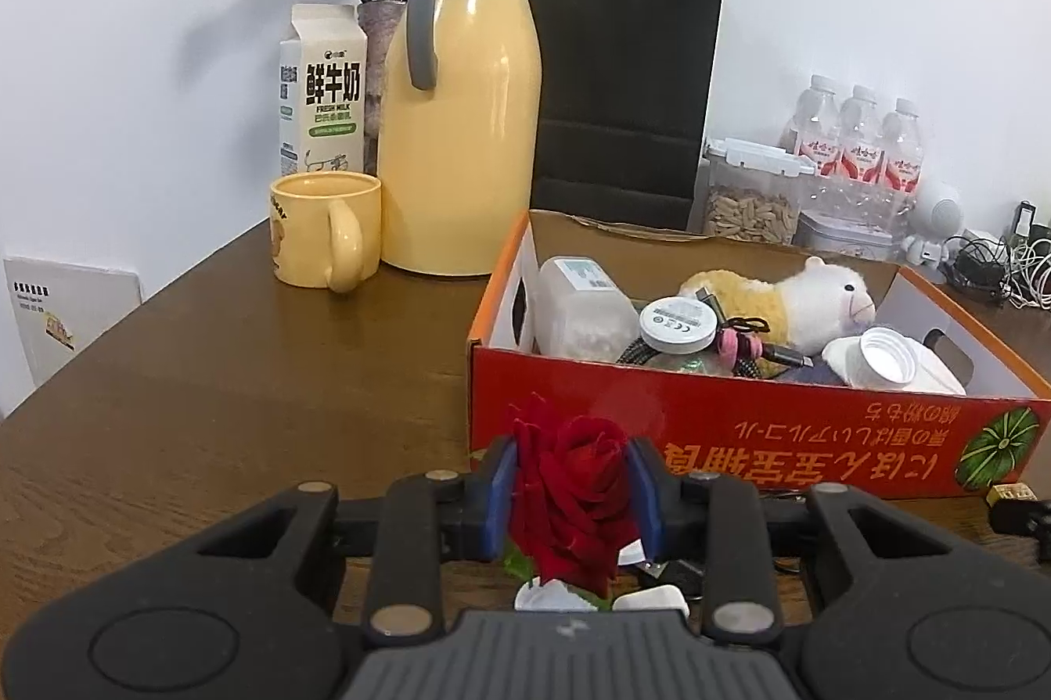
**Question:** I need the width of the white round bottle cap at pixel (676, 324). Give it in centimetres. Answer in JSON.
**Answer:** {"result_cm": 3.9}

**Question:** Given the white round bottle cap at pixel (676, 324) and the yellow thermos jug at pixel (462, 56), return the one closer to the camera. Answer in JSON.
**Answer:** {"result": "white round bottle cap"}

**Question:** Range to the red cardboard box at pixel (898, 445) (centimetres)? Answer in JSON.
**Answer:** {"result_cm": 25.0}

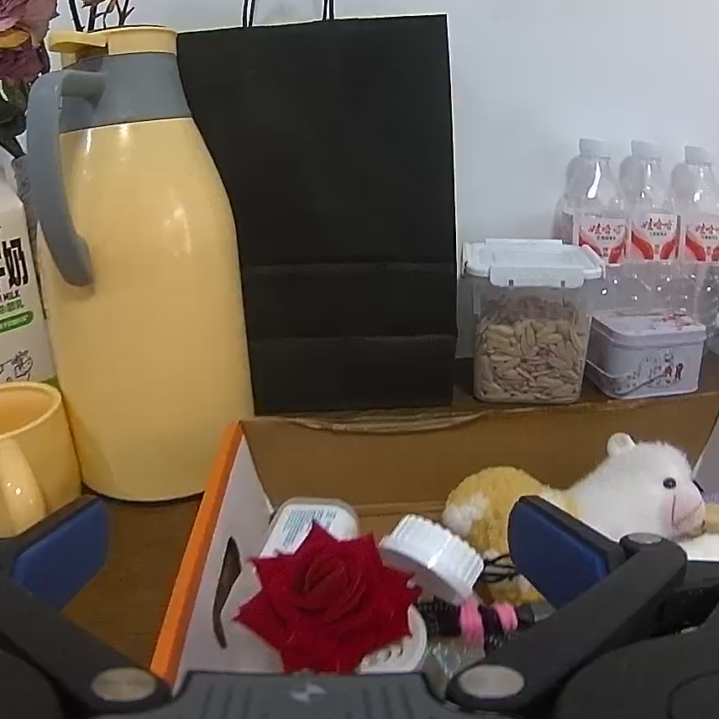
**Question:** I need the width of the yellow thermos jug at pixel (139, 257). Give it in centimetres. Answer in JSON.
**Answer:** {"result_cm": 13.0}

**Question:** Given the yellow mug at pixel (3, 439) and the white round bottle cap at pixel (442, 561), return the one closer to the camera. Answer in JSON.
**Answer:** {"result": "white round bottle cap"}

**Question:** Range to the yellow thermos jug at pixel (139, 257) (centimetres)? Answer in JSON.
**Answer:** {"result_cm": 36.0}

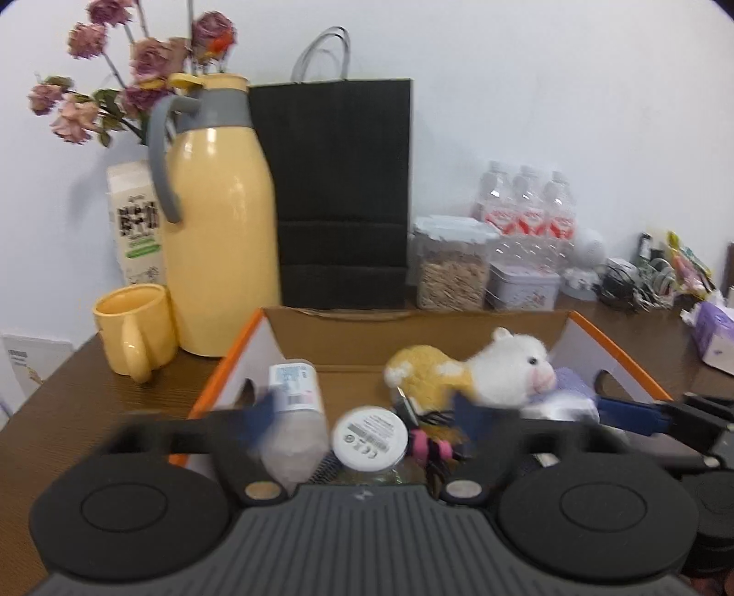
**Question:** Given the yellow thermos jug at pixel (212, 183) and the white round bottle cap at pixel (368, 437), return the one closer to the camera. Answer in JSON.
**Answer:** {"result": "white round bottle cap"}

